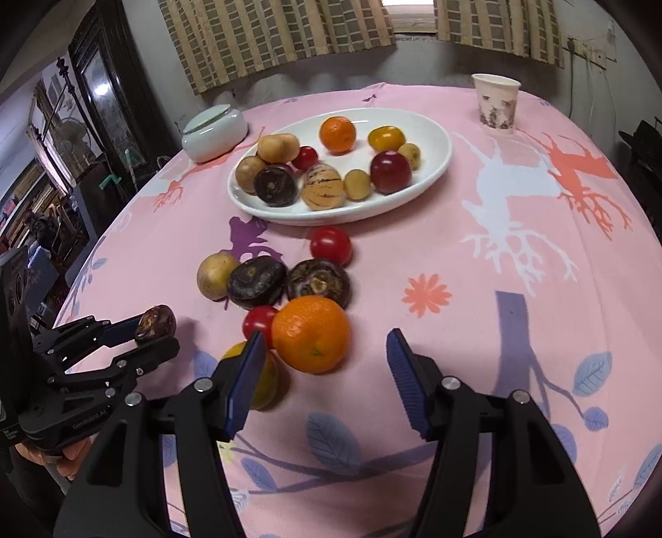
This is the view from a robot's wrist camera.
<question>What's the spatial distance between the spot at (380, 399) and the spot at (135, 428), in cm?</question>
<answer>It comes to 12 cm.</answer>
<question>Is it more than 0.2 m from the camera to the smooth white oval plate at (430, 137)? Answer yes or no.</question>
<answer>Yes</answer>
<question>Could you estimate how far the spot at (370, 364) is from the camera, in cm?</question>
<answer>I'd say 15 cm.</answer>
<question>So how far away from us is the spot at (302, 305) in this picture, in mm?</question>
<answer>About 140 mm from the camera.</answer>
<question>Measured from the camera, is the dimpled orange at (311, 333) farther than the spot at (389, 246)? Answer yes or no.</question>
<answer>No</answer>
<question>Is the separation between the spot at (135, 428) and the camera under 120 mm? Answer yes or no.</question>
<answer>Yes</answer>
